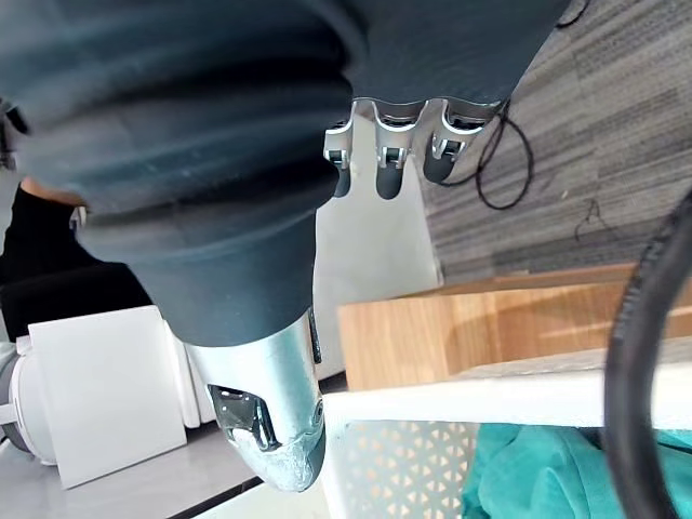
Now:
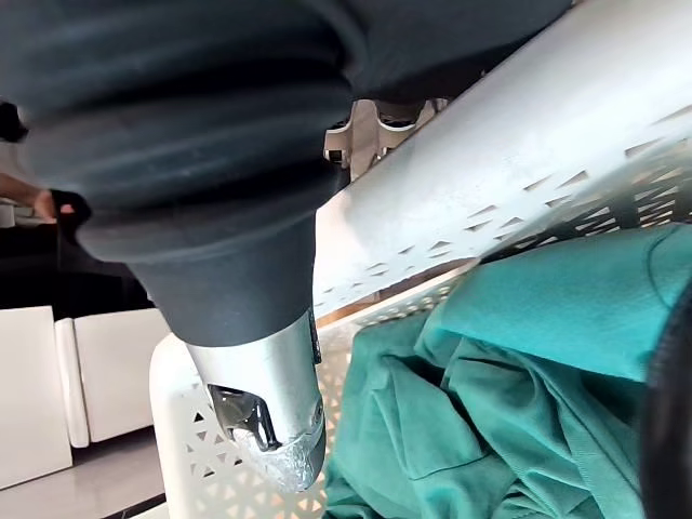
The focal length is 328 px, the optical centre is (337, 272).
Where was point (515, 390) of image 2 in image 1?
hidden
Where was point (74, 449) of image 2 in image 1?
[187, 429]
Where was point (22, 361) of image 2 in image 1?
[140, 353]
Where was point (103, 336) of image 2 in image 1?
hidden
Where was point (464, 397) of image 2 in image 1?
hidden
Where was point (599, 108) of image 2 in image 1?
out of view
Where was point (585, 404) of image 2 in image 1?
out of view
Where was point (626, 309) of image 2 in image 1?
out of view
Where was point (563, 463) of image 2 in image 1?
out of view
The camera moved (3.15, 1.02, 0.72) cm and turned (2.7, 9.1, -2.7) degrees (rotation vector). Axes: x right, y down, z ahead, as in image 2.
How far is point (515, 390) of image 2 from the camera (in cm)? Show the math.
In image 1: hidden, so can't triangulate
Depth ≈ 14.2 cm
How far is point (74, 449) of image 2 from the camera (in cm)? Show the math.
In image 1: (187, 429)
Lens distortion: small
Without the rotation = (187, 429) rotated by (-2.7, -9.1, 2.7) degrees = (105, 455)
Disparity in x = 105 − 74 = 31 px
Pixels from centre = 105 − 337 = -232 px
Depth = (focal length × move right − pixels from centre × move ahead) ÷ disparity = (328 × 3.15 − (-232) × 0.72) ÷ 31 = (1033.2 − (-167.04)) ÷ 31 = 1200.24 ÷ 31 = 38.7 cm
